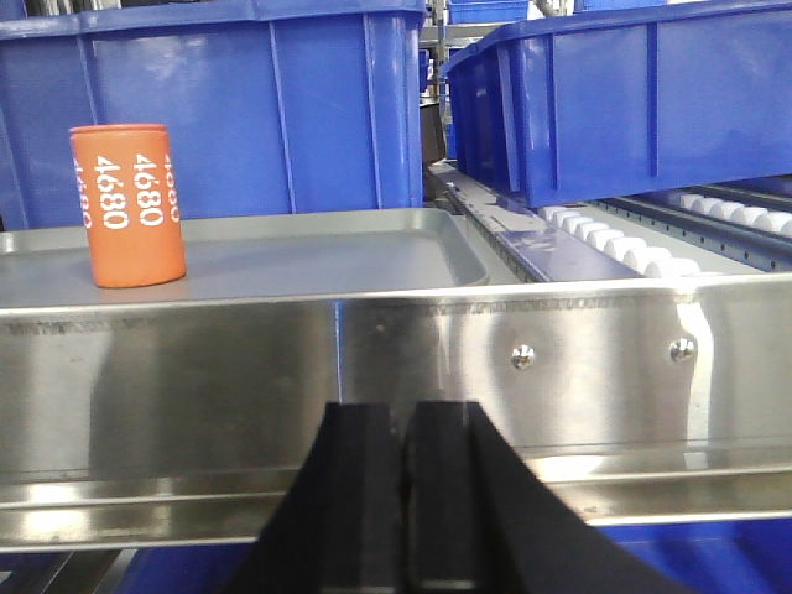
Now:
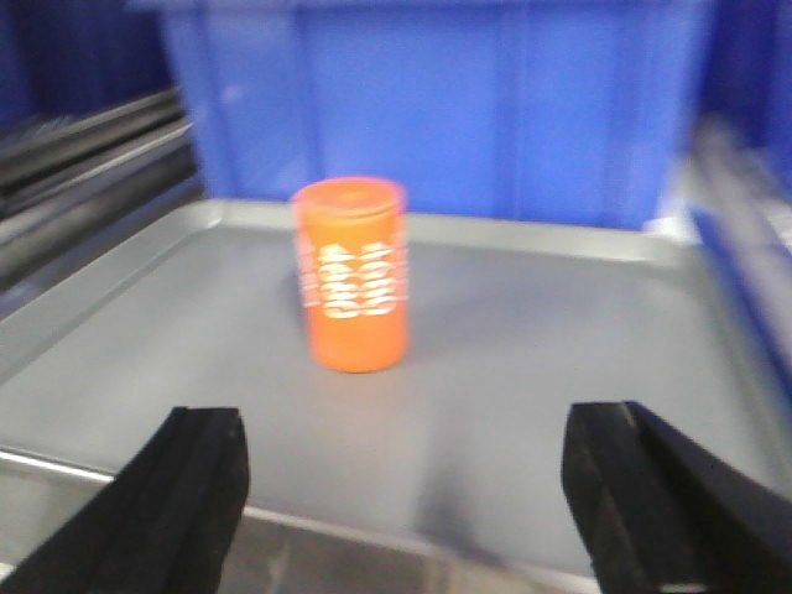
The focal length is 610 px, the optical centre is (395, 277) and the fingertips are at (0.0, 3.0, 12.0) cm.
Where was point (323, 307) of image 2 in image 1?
[97, 223]
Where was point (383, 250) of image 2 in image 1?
[148, 163]
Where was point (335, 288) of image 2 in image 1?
[105, 199]
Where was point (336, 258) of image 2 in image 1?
[103, 168]
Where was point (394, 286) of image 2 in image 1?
[160, 200]
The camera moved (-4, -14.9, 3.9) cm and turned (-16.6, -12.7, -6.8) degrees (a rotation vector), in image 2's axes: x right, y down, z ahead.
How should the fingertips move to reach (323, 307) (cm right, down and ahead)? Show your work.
Same point in image 1: (97, 223)
Lens distortion: small
Without the rotation = (97, 223) rotated by (16.6, 12.7, 6.8) degrees = (254, 19)
Parallax in y = 19 - 307 = -288 px
Pixels from centre = 19 - 277 = -258 px
Depth = (focal length × move down - pixels from centre × move ahead) / parallax = (610 × (-14.9) - (-258) × 3.9) / (-288) = (-9089 - (-1006.2)) / (-288) = -8082.8 / (-288) = 28.1 cm
Right of the camera = (x - centre x) × depth / focal length = (323 - 395) × 28.1 / 610 = -3.3 cm
Down from the camera = (y - centre y) × depth / focal length = (307 - 277) × 28.1 / 610 = 1.4 cm
Offset = (right, down, depth) - fingertips = (-3.3, 1.4, 28.1) - (0.0, 3.0, 12.0) = (-3.3, -1.6, 16.1) cm
Is that point where the fingertips would close? no
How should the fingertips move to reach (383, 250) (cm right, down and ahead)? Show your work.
Same point in image 1: (148, 163)
Lens distortion: small
Without the rotation = (148, 163) rotated by (16.6, 12.7, 6.8) degrees = (304, -45)
Parallax in y = -45 - 250 = -295 px
Pixels from centre = -45 - 277 = -322 px
Depth = (focal length × move down - pixels from centre × move ahead) / parallax = (610 × (-14.9) - (-322) × 3.9) / (-295) = (-9089 - (-1255.8)) / (-295) = -7833.2 / (-295) = 26.6 cm
Right of the camera = (x - centre x) × depth / focal length = (383 - 395) × 26.6 / 610 = -0.5 cm
Down from the camera = (y - centre y) × depth / focal length = (250 - 277) × 26.6 / 610 = -1.2 cm
Offset = (right, down, depth) - fingertips = (-0.5, -1.2, 26.6) - (0.0, 3.0, 12.0) = (-0.5, -4.2, 14.6) cm
Is that point where the fingertips would close? no
